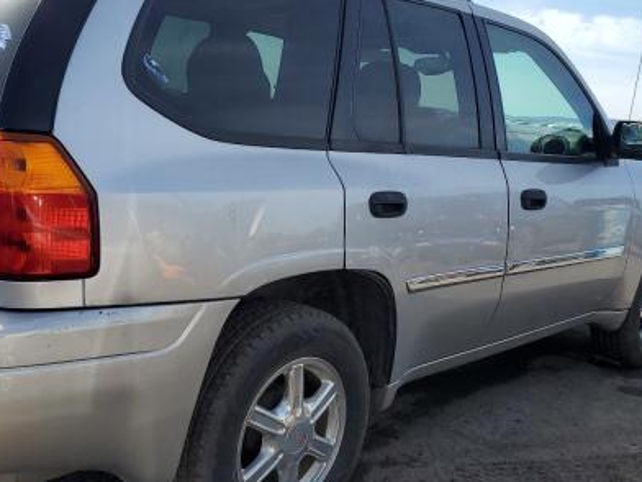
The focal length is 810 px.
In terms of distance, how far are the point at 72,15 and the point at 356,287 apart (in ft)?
4.33

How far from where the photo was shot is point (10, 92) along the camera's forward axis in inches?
74.0

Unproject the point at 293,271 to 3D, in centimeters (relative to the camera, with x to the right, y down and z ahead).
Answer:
(-8, 9, 236)

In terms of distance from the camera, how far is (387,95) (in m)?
2.90

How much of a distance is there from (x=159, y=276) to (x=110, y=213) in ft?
0.70

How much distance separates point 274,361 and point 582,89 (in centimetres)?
254

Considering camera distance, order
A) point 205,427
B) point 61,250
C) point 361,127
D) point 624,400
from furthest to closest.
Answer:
point 624,400 → point 361,127 → point 205,427 → point 61,250

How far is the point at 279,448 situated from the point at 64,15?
1.44 m

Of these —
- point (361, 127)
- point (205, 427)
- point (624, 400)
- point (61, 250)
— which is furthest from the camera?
point (624, 400)

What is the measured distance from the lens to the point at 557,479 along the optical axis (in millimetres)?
3356

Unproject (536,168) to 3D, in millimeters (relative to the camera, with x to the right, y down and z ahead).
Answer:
(920, -312, 3577)

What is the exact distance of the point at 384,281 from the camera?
2.76m

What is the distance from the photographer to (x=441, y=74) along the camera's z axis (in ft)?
10.6

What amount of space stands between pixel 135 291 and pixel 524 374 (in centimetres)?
323

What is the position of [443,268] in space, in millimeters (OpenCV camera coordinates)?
(444, 100, 3012)

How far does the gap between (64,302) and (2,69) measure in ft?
1.96

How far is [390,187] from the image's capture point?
8.94 ft

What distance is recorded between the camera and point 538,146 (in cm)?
371

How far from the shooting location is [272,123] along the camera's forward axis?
7.96 ft

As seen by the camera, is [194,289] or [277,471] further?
[277,471]

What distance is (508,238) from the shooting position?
3354 mm

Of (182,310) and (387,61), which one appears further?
(387,61)
